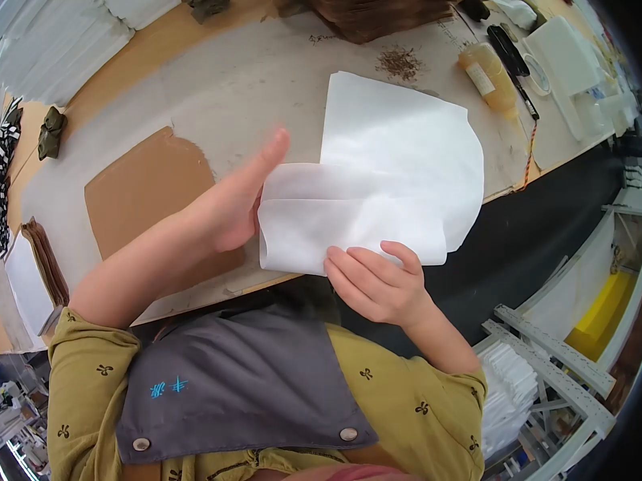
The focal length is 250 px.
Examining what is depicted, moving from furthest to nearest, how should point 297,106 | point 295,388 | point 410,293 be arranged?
point 297,106 > point 410,293 > point 295,388

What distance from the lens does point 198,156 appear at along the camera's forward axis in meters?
0.271

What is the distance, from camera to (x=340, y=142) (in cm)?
27.0

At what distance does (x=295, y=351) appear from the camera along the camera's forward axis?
0.790 feet

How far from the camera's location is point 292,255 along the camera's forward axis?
258 millimetres

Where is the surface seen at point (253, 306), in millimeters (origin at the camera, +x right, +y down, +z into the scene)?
(-95, 96, 338)

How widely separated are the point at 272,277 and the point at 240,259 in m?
0.045

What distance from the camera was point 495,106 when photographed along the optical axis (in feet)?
0.875

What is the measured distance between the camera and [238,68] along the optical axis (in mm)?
258

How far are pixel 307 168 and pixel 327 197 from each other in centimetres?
3.8

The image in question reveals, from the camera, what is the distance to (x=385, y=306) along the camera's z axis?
0.783 feet

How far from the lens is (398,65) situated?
26.8cm

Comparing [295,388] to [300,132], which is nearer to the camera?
[295,388]

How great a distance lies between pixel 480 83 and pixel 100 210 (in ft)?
1.980

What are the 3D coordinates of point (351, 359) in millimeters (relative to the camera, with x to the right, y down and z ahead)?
(36, 129, 246)

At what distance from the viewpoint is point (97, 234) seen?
0.890 ft

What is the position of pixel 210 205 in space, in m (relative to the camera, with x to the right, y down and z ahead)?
(-0.093, -0.030, 0.195)

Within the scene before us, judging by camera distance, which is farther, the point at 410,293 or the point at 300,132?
the point at 300,132

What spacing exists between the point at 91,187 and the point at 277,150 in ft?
1.126

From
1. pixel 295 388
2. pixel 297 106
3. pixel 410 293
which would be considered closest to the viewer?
pixel 295 388

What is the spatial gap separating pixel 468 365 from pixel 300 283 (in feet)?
1.145

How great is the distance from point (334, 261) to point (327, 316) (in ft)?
0.555
